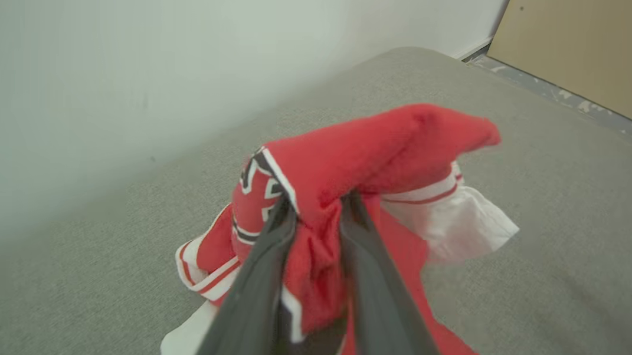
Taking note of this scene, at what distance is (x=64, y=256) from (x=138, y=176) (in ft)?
0.822

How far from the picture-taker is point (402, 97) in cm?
42.8

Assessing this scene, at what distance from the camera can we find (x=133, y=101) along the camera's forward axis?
417 millimetres

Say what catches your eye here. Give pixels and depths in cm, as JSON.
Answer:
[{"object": "white sleeve", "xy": [467, 223], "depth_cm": 16.8}]

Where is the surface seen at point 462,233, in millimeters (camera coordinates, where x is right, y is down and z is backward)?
(90, 35, -174)

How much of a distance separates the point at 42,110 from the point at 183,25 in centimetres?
21.3

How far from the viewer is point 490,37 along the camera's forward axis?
3.753ft

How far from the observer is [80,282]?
0.762 ft

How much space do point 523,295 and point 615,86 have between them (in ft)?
3.859

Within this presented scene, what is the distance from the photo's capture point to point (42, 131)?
0.358m

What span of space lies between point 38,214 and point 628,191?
0.784 meters

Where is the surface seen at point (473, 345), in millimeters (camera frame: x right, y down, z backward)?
(119, 127, -210)

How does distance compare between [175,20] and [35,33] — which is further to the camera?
[175,20]

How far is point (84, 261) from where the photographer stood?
247mm

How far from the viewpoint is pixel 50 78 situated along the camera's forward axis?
1.109 ft

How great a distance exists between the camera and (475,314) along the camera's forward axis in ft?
0.735

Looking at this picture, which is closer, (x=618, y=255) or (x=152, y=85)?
(x=618, y=255)

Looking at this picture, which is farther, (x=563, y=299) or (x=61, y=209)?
(x=61, y=209)
